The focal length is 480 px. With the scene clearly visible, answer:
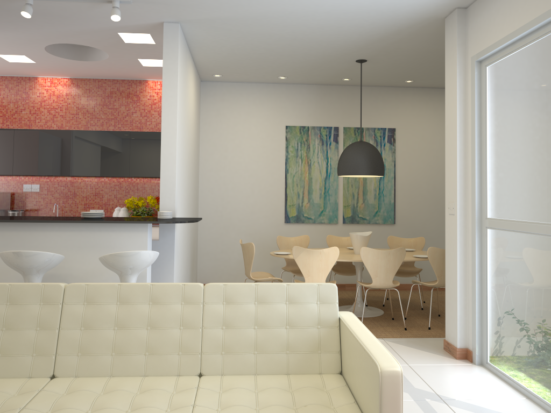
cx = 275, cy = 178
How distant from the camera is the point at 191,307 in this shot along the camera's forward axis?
8.90 feet

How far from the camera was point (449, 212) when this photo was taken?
4464 millimetres

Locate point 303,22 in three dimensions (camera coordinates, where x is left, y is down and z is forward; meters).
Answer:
(-0.28, -1.57, 4.82)

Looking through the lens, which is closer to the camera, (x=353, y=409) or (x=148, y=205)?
(x=353, y=409)

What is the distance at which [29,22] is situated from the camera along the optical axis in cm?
491

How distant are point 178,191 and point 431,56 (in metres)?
3.51

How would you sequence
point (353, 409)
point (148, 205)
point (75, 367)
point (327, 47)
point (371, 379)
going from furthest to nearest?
1. point (148, 205)
2. point (327, 47)
3. point (75, 367)
4. point (353, 409)
5. point (371, 379)

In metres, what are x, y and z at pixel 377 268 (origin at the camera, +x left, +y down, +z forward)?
(-1.11, 0.98, 5.19)

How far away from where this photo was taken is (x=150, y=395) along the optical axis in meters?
2.35

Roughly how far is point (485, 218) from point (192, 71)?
12.8 feet

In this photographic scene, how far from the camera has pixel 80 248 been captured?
4.09 m

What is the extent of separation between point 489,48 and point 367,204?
149 inches

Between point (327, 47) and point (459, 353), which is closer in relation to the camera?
point (459, 353)

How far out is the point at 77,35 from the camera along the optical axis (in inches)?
208

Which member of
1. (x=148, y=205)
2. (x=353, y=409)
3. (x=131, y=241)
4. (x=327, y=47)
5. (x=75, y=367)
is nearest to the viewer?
(x=353, y=409)

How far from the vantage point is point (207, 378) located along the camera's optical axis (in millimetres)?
2561

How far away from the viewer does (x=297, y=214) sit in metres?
7.33

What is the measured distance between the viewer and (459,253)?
14.1 feet

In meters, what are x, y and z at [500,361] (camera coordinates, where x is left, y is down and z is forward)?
(-1.81, 1.48, 3.85)

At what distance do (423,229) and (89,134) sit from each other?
17.2 ft

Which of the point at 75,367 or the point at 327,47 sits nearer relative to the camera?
the point at 75,367

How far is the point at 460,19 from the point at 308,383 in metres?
3.49

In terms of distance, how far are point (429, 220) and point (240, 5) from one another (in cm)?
470
